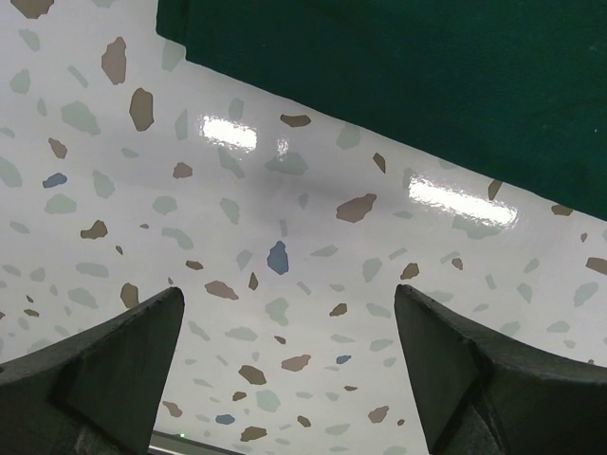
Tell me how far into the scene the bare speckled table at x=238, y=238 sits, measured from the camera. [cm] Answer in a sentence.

In this image, the depth of the bare speckled table at x=238, y=238 is roughly 20.7 centimeters.

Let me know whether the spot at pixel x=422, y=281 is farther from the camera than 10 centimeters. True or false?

true

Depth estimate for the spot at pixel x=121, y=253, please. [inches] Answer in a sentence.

In camera coordinates, the spot at pixel x=121, y=253 has a depth of 8.7 inches.

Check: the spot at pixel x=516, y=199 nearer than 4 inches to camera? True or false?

false

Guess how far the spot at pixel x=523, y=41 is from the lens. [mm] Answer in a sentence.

The distance from the camera to the spot at pixel x=523, y=41 is 145 millimeters.

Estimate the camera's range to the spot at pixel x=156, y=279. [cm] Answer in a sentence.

The range from the camera to the spot at pixel x=156, y=279 is 22.6 centimeters.

